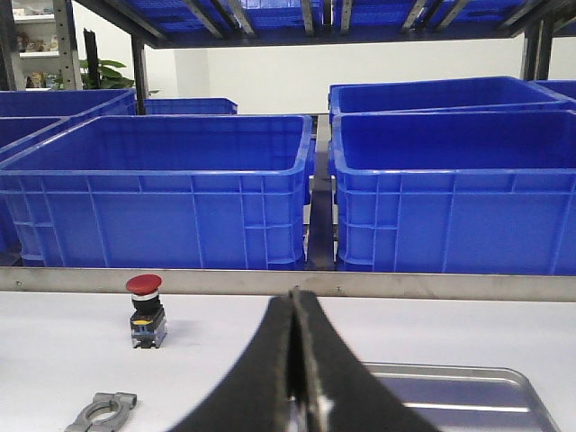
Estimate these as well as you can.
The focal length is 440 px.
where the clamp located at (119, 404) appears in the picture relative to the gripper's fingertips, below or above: below
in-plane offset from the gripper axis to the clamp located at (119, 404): 15.3 centimetres left and 23.5 centimetres down
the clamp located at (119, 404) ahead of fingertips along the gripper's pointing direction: 21.2 centimetres
